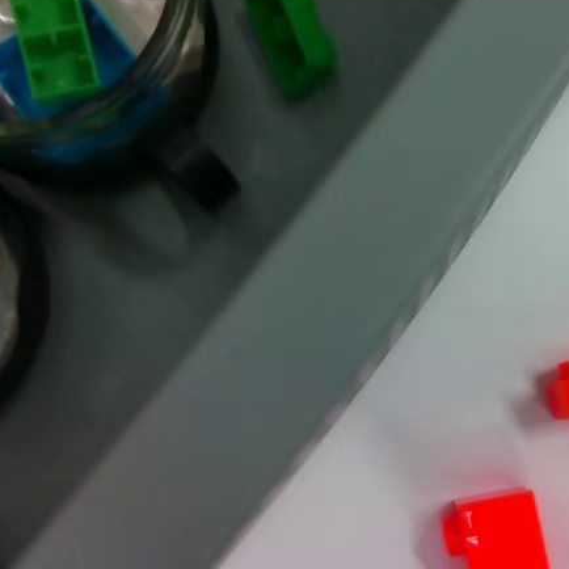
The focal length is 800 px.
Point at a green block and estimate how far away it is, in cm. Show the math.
Pixel: (299, 51)
Opposite edges: (259, 40), (317, 15)
Size in the image = sqrt((317 - 259)**2 + (40 - 15)**2) = 63 px
Physical size ~ 1.8 cm
Distance from the camera = focal length * physical size / size in the image = 800 * 1.8 / 63 = 22.9 cm
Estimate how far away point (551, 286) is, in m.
0.215
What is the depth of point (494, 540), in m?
0.192
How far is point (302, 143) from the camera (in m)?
0.220
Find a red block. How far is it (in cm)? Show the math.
Pixel: (494, 530)
Opposite edges: (445, 544), (541, 527)
Size in the image = sqrt((541 - 445)**2 + (544 - 527)**2) = 97 px
Physical size ~ 2.3 cm
Distance from the camera = focal length * physical size / size in the image = 800 * 2.3 / 97 = 19.0 cm
